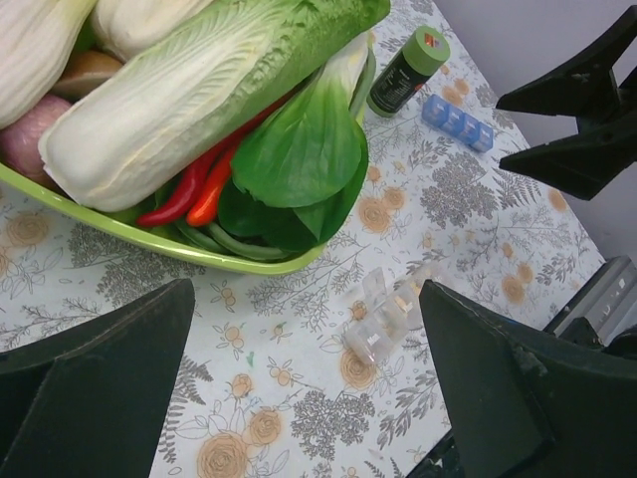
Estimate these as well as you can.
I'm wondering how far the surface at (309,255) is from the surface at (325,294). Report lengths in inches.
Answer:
3.8
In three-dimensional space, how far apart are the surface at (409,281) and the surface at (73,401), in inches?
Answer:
14.9
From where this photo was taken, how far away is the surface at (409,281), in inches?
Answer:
16.5
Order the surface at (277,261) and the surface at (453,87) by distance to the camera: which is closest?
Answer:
surface at (277,261)
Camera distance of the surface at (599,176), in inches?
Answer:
12.4
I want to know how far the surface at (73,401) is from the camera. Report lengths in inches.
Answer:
3.0
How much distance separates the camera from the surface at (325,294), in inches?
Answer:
15.4
